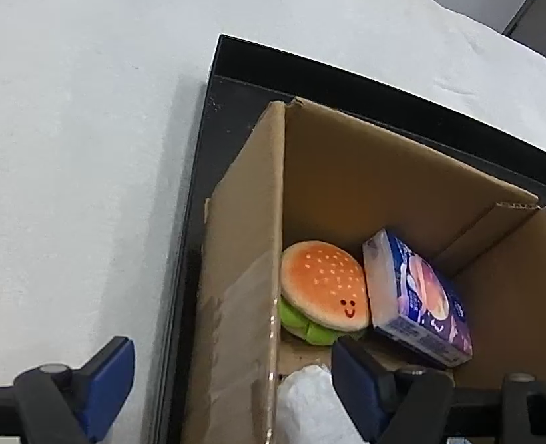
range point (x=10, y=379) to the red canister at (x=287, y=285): not in this picture
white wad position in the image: (x=311, y=416)
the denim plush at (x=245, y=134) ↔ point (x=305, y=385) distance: not visible
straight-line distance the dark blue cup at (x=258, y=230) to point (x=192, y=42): not in this picture
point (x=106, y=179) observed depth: 10.0 inches
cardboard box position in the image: (x=373, y=198)
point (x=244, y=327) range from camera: 5.6 inches
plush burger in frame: Y
